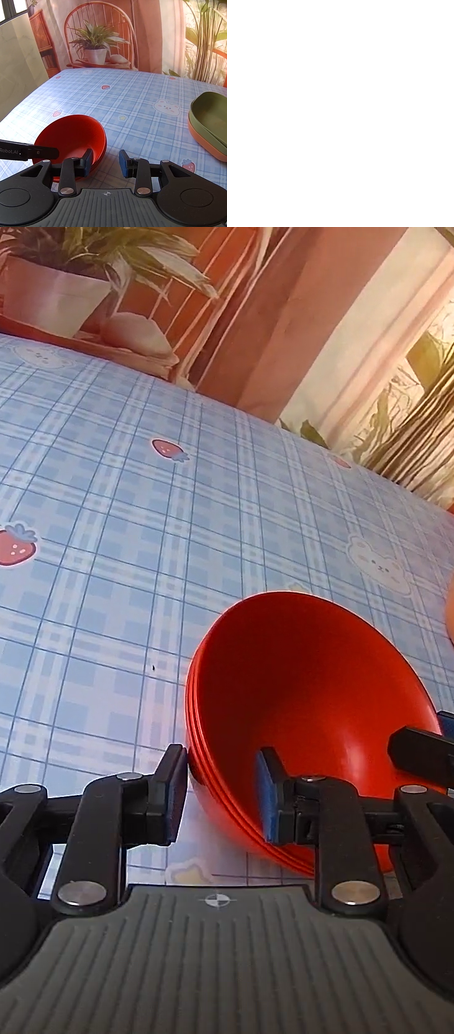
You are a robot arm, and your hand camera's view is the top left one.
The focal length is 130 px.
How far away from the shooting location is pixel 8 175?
195 mm

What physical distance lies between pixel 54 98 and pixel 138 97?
0.855 ft

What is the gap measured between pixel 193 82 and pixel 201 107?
0.610 feet

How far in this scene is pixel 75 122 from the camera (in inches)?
7.84

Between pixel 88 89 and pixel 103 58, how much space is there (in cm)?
29.3

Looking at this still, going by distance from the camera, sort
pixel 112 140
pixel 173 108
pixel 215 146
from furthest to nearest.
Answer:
1. pixel 173 108
2. pixel 112 140
3. pixel 215 146

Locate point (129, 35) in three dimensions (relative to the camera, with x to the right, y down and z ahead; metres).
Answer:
(0.070, -0.330, 0.484)

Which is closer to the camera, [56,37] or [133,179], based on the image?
[133,179]

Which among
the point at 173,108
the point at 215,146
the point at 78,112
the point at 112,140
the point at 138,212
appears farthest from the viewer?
the point at 78,112

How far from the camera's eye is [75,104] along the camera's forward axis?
0.35 meters

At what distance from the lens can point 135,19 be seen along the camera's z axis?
1.372ft

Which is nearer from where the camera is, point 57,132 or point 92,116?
point 57,132

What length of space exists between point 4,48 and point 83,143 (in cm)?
112.6

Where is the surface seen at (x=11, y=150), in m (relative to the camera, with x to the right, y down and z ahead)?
(-0.111, 0.038, 0.107)

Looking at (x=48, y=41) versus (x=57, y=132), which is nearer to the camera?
(x=57, y=132)

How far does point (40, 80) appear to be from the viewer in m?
1.05

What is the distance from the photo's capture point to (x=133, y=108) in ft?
1.00

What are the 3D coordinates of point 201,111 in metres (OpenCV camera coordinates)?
(0.193, -0.008, 0.240)

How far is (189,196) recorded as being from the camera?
46mm

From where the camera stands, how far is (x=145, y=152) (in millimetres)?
215

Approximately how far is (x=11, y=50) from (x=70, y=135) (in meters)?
1.09

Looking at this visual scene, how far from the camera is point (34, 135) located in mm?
277

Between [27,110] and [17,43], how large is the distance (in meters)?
0.86
